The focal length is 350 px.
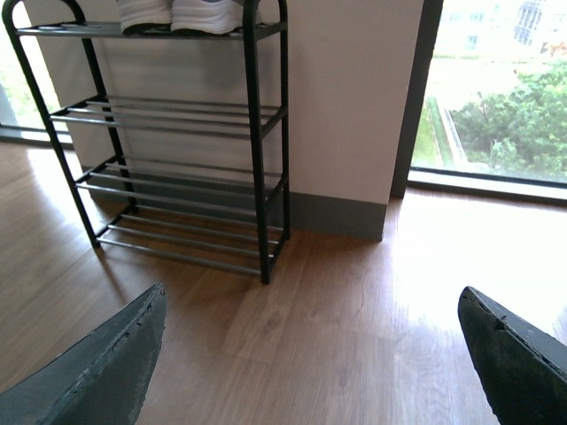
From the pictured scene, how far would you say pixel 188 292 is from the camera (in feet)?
2.638

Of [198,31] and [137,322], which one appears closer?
[137,322]

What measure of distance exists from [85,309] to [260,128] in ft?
1.803

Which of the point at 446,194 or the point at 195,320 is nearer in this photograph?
the point at 195,320

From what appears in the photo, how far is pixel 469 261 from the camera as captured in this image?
88.6 cm

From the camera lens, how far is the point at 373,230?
38.41 inches

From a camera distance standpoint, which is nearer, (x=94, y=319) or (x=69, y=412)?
(x=69, y=412)

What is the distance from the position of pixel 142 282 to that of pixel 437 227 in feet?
2.654

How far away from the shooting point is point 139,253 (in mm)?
921

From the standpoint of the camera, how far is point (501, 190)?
117.8 cm

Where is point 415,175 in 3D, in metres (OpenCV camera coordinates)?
(0.467, -0.145, 1.251)

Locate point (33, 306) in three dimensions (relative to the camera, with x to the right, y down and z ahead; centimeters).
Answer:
(-55.1, 19.9, 76.9)

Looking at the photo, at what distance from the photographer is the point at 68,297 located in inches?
31.27

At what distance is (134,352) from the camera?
8.0 centimetres

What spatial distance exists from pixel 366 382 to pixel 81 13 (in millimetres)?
926

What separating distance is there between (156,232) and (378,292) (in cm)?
62.5

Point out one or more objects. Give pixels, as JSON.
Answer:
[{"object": "whole shoe rack", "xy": [169, 142]}]

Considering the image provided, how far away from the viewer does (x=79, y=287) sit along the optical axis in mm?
821
